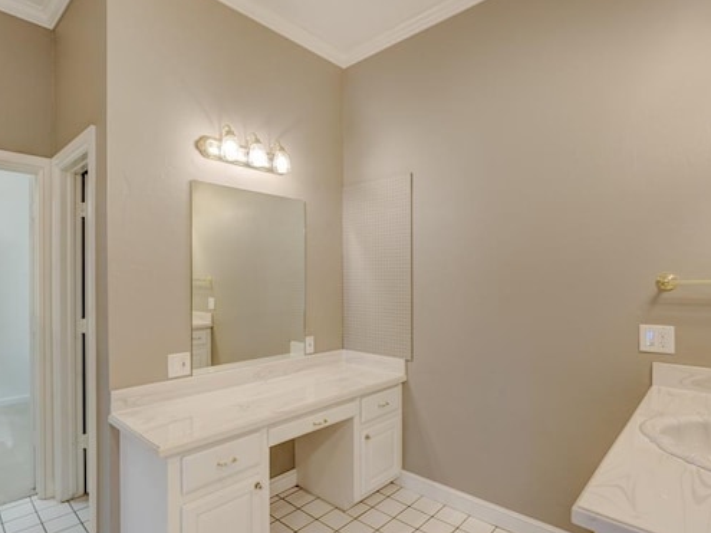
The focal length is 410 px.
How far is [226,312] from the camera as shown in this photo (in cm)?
229

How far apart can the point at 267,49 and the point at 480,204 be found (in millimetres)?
1615

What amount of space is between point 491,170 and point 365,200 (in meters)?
0.89

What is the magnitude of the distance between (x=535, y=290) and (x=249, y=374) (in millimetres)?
1649

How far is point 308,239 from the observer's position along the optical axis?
2.75 meters

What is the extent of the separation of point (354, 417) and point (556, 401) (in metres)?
1.06

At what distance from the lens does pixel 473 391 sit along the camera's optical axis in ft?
7.74

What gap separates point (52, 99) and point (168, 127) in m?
1.08

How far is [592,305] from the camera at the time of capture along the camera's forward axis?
6.50ft

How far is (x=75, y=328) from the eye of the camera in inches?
94.5

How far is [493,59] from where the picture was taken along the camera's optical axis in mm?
2332

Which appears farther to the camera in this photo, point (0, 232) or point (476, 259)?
point (0, 232)

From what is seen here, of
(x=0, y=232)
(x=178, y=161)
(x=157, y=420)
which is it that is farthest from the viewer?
(x=0, y=232)

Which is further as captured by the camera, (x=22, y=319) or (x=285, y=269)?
(x=22, y=319)

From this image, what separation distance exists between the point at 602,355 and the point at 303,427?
146 centimetres

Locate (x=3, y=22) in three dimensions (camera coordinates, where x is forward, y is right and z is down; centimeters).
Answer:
(229, -204, -141)

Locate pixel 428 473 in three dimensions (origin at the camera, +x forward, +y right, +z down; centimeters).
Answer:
(252, 45, 129)

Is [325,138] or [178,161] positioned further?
[325,138]

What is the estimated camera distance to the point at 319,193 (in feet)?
9.35

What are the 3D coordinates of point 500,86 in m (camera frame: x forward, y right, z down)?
(2.30, 0.79, -0.99)

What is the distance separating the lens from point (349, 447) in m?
2.29

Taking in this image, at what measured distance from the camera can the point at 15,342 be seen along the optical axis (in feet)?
13.6

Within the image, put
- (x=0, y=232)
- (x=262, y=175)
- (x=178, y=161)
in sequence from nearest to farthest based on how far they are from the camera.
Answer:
(x=178, y=161), (x=262, y=175), (x=0, y=232)
